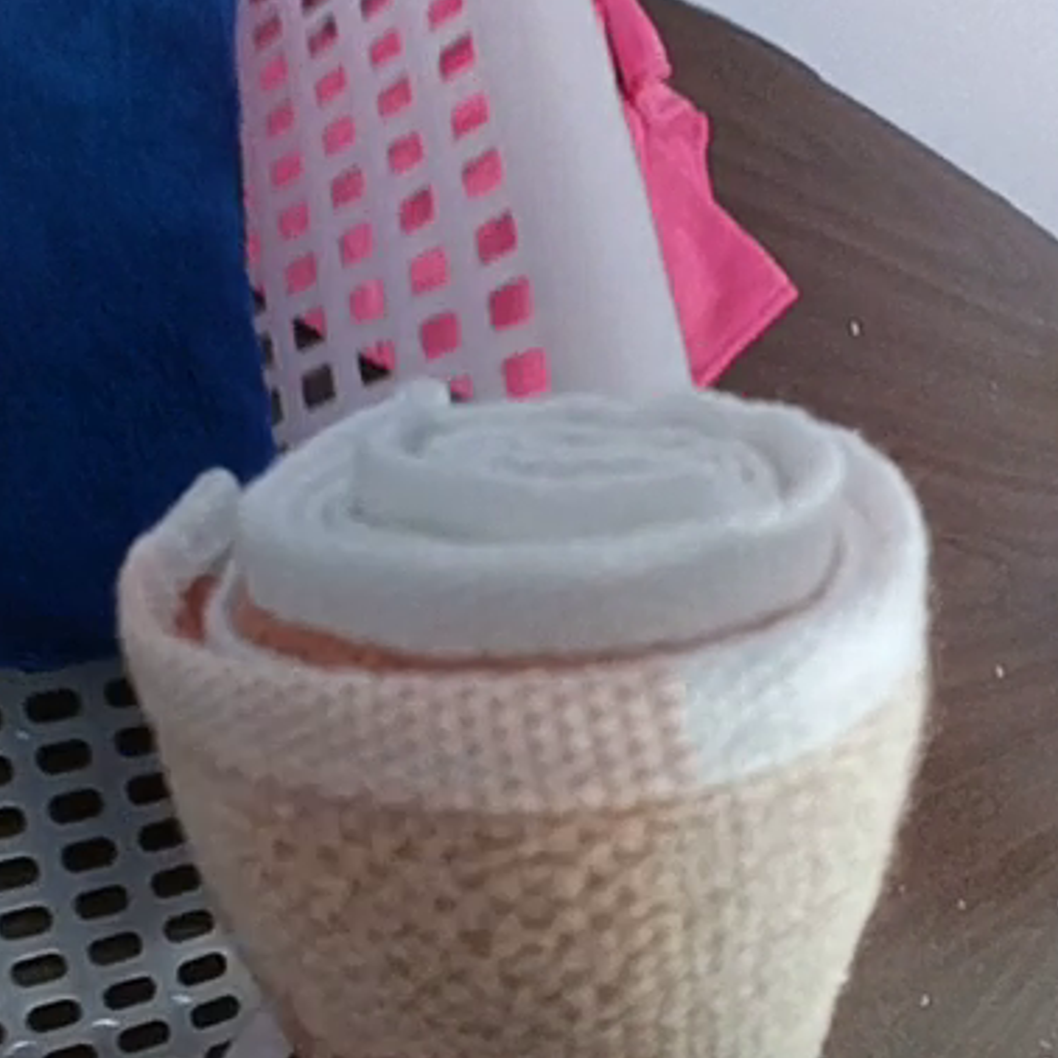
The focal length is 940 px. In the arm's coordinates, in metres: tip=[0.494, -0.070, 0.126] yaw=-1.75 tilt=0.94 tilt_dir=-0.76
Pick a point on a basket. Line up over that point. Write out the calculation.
Basket: at (43, 992)
Where the gripper would land: (240, 899)
Gap right in the picture ≈ -0.041 m
Gap up in the picture ≈ -0.020 m
Picture right, in the arm's axes = (cos(yaw), sin(yaw)) = (cos(-1.75), sin(-1.75)) = (-0.178, -0.984)
Picture up, in the arm's axes = (-sin(yaw), cos(yaw)) = (0.984, -0.178)
Move = gap right × picture right + gap up × picture up = -0.041 × (-0.178, -0.984) + (-0.020) × (0.984, -0.178) = (-0.012, 0.044) m
Goal = tip + move = (0.494, -0.070) + (-0.012, 0.044) = (0.482, -0.026) m
Distance to move = √((-0.012)² + 0.044²) = 0.046 m
Lined up before moving (within 0.02 m)? 0.046 ≥ 0.02, so no
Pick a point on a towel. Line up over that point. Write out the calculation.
Towel: at (99, 342)
Where the gripper would land: (240, 899)
Gap right in the picture ≈ -0.049 m
Gap up in the picture ≈ 0.085 m
Picture right, in the arm's axes = (cos(yaw), sin(yaw)) = (cos(-1.75), sin(-1.75)) = (-0.178, -0.984)
Picture up, in the arm's axes = (-sin(yaw), cos(yaw)) = (0.984, -0.178)
Move = gap right × picture right + gap up × picture up = -0.049 × (-0.178, -0.984) + 0.085 × (0.984, -0.178) = (0.092, 0.033) m
Goal = tip + move = (0.494, -0.070) + (0.092, 0.033) = (0.586, -0.037) m
Distance to move = √(0.092² + 0.033²) = 0.098 m
Lined up before moving (within 0.02 m)? 0.098 ≥ 0.02, so no
